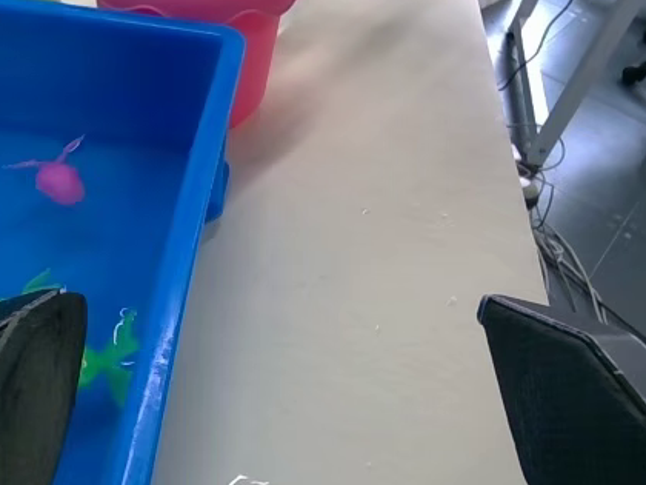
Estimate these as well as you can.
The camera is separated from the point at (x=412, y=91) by 42.1 centimeters.
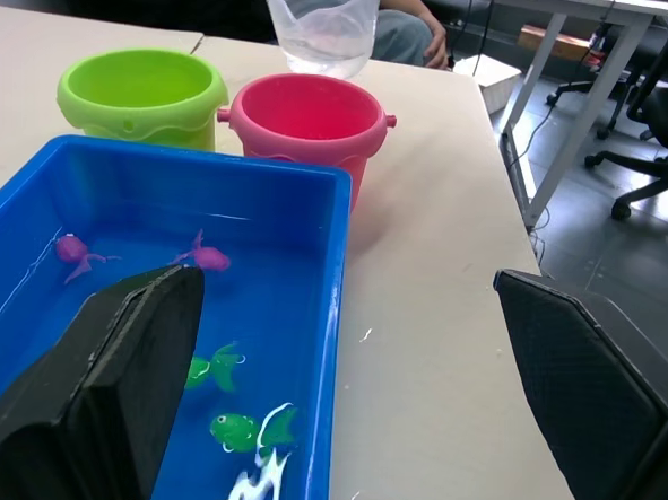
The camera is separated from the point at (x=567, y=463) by 7.1 centimeters.
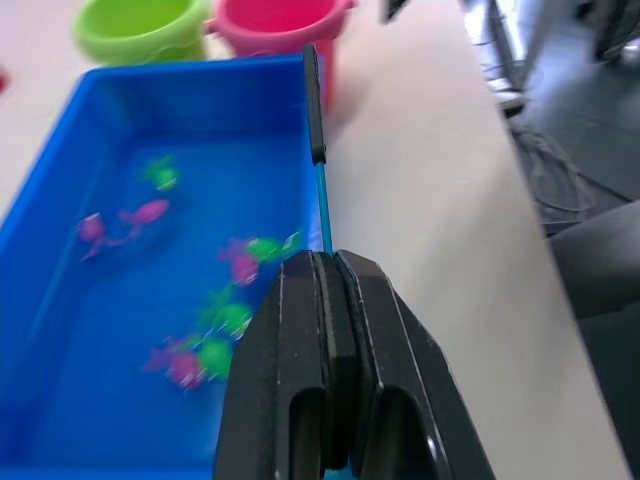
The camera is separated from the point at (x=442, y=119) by 37.0 centimeters.
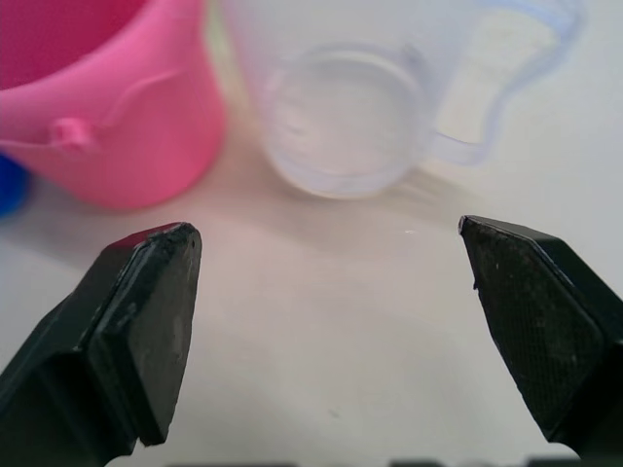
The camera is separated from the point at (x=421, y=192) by 17.5 centimeters.
